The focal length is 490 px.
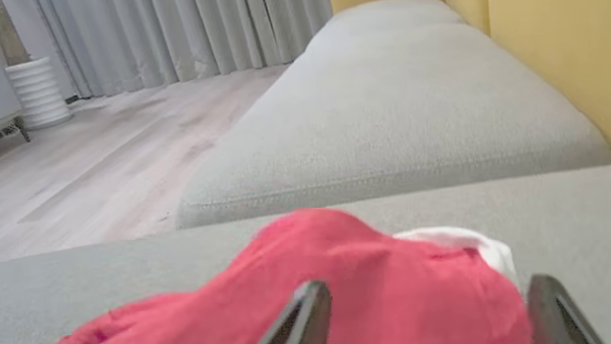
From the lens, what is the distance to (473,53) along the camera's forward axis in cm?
100.3

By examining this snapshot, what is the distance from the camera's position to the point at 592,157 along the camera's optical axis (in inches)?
21.27

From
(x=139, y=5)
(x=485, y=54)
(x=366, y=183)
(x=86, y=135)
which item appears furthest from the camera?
(x=139, y=5)

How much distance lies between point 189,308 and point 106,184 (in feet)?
6.275

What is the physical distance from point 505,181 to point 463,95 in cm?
31.4

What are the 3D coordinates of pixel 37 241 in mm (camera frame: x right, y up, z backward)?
(-768, -212, -1621)

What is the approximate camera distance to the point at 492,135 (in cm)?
57.2

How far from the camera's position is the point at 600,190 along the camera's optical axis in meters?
0.344

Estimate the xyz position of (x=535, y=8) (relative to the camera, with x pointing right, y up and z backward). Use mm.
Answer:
(430, 312, -912)

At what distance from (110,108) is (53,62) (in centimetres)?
73.0

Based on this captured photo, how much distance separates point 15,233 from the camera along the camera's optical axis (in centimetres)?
174.0

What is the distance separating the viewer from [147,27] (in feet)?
12.477

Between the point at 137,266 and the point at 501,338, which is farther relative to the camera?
the point at 137,266

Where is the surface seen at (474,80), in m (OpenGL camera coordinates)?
(0.269, 0.150, -0.786)

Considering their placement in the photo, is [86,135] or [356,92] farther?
[86,135]

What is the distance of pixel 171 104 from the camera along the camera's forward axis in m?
3.133

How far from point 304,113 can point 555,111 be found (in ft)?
1.189

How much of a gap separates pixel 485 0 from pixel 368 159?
112.8cm

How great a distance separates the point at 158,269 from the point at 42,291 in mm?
89

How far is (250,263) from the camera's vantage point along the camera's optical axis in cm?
20.3

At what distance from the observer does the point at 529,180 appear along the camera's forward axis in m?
0.406

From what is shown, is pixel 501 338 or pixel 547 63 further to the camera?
pixel 547 63

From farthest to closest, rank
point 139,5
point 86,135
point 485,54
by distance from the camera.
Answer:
point 139,5, point 86,135, point 485,54
